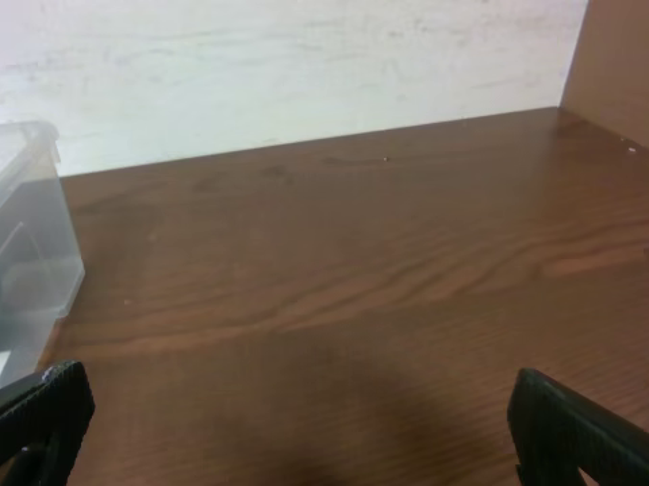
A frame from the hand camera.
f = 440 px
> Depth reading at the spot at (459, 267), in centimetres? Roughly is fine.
Roughly 39 centimeters from the viewpoint.
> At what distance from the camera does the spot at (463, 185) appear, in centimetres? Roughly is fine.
Maybe 51 centimeters.
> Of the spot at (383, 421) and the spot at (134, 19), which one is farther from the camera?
The spot at (134, 19) is the farther one.
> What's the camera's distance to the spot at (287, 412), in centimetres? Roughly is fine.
The depth is 28 centimeters.
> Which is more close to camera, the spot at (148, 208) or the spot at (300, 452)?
That's the spot at (300, 452).
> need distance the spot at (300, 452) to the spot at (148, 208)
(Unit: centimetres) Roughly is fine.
Estimated: 34 centimeters.
